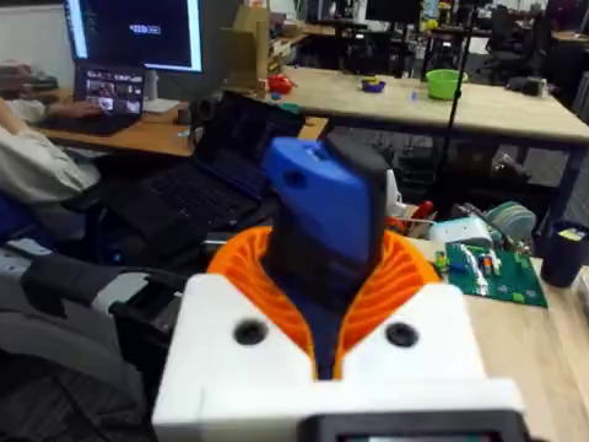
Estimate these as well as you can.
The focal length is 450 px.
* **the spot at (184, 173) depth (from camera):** 116 cm
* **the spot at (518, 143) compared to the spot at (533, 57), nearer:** the spot at (518, 143)
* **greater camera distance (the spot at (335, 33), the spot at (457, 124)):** the spot at (335, 33)
